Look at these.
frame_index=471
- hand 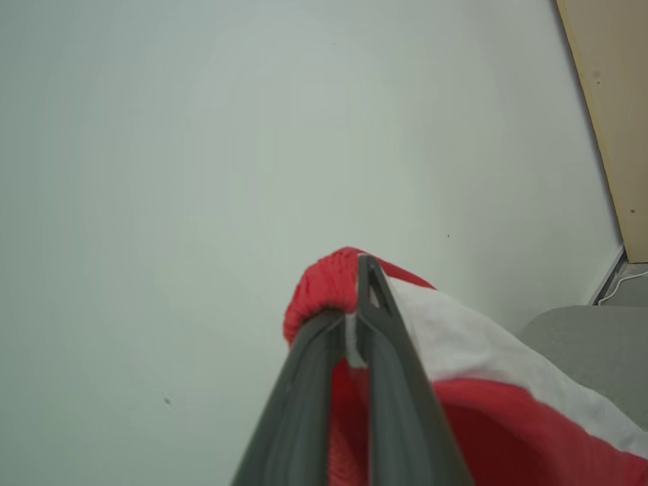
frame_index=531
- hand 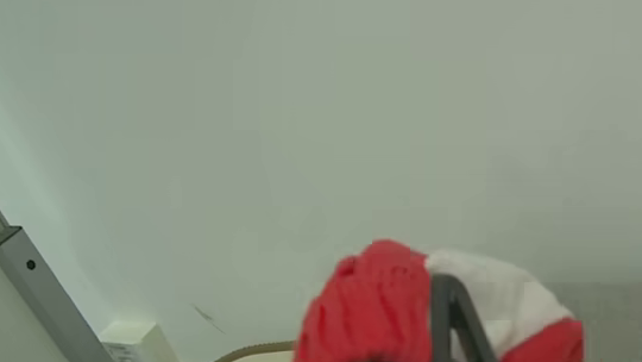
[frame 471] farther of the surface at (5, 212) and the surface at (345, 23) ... the surface at (345, 23)
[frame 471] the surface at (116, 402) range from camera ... 36.4cm
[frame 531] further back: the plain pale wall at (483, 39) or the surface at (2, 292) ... the surface at (2, 292)
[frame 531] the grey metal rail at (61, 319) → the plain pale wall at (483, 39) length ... 59.3cm
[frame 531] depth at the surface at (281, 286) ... 60.4cm
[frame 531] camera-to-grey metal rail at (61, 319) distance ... 73.2cm
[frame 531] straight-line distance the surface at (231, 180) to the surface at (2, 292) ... 32.8cm
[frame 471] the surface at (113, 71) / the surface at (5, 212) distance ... 19.8cm
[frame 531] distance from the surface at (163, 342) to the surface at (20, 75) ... 33.1cm
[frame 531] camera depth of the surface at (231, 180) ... 56.6cm
